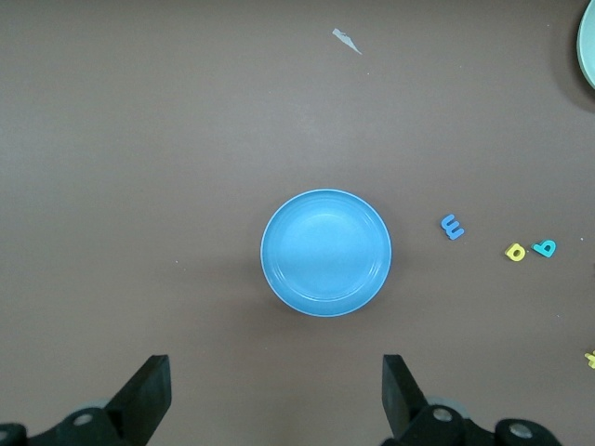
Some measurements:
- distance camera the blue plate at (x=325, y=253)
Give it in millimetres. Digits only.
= 564
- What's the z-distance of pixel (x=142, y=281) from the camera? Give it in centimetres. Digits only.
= 58.5
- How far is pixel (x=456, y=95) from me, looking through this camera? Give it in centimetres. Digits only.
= 54.0
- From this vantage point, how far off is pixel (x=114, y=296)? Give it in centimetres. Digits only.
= 59.0
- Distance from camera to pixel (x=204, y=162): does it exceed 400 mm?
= yes
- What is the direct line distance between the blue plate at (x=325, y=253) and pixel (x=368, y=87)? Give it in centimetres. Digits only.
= 26.0
